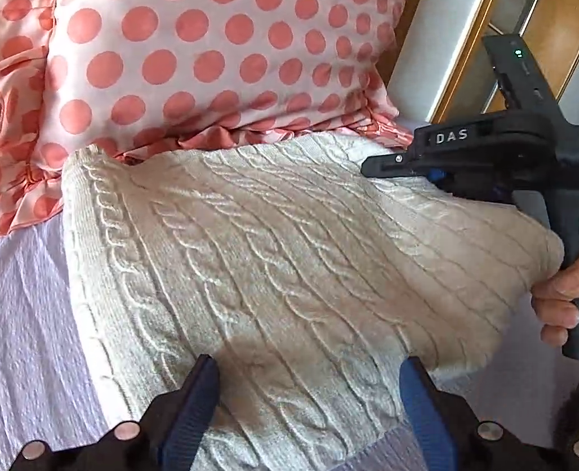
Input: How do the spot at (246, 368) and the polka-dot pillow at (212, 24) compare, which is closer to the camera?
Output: spot at (246, 368)
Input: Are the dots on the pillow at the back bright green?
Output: No, the dots on that pillow are a coral pink-orange, not green.
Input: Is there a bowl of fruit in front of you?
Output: No, I don't see a bowl of fruit.
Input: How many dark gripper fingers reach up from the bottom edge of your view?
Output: Two dark gripper fingers reach up from the bottom edge.
